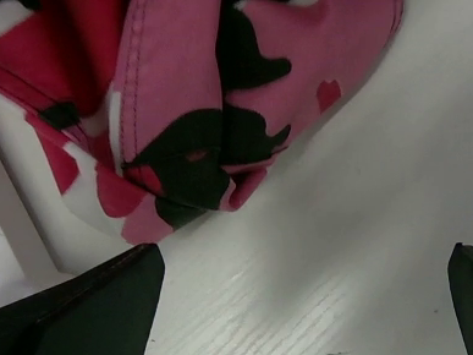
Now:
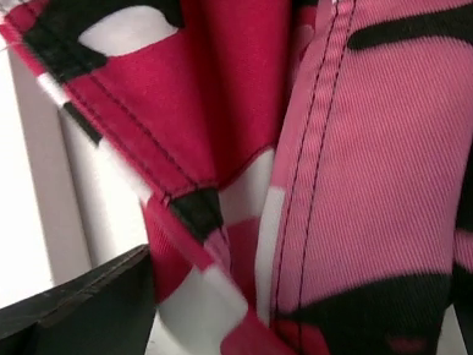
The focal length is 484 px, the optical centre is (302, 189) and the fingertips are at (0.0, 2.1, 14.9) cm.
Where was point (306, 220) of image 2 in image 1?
[134, 103]
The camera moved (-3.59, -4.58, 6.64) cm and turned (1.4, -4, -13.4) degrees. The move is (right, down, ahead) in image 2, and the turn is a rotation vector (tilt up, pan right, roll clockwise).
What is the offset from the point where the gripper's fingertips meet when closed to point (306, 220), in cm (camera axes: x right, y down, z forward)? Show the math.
Match in image 1: (134, 103)
Lens distortion: small
Without the rotation = (134, 103) rotated by (-1.4, 4, 13.4) degrees = (194, 85)
Disparity in y = 85 - 220 = -135 px
Pixels from centre = 85 - 189 = -104 px
Depth = (focal length * move down - pixels from centre * move ahead) / disparity = (484 * (-4.58) - (-104) * 6.64) / (-135) = (-2216.72 - (-690.56)) / (-135) = -1526.16 / (-135) = 11.3 cm
Right of the camera = (x - centre x) * depth / focal length = (306 - 302) * 11.3 / 484 = 0.1 cm
Down from the camera = (y - centre y) * depth / focal length = (220 - 189) * 11.3 / 484 = 0.7 cm
From the fingertips = (right, down, depth) - fingertips = (0.1, 0.7, 11.3) - (0.0, 2.1, 14.9) = (0.1, -1.4, -3.6) cm
If I closed now, would that point be between the fingertips? no
